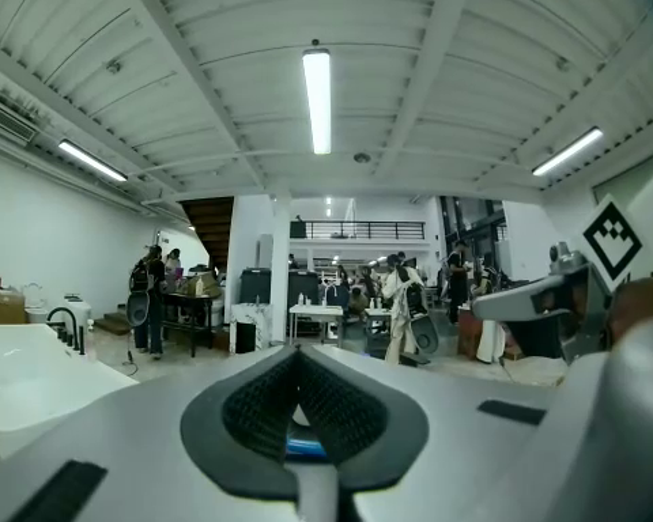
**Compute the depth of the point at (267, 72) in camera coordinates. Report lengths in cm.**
Around 130.7 cm.

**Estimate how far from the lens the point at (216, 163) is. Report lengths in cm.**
About 263.7 cm.

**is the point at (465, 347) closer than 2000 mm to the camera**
nope

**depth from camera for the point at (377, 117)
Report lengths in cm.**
192.6 cm, roughly.

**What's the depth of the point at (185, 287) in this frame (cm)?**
It's about 282.9 cm away.

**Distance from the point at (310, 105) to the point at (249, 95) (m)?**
Around 0.704 m, point to point.

